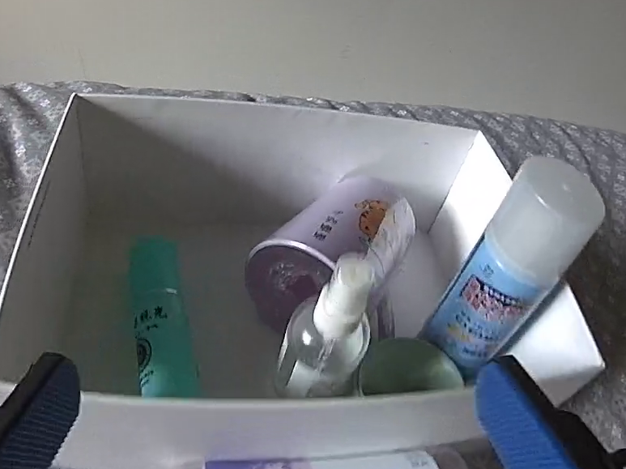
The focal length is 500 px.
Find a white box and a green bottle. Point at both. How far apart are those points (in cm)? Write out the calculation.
White box: pixel (35, 236), depth ≈ 23.8 cm
Green bottle: pixel (158, 317), depth ≈ 29.8 cm
Difference across the image ≈ 7.3 cm
Depth difference = 29.8 - 23.8 = 6.0 cm
Distance = √(difference across the image² + depth difference²) = √(7.3² + 6.0²) = 9.4 cm
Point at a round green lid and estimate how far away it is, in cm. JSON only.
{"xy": [409, 367], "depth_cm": 27.9}
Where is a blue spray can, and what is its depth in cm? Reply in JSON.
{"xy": [514, 274], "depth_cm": 23.2}
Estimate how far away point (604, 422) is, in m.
0.291
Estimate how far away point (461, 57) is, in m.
1.140
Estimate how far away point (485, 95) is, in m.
1.220
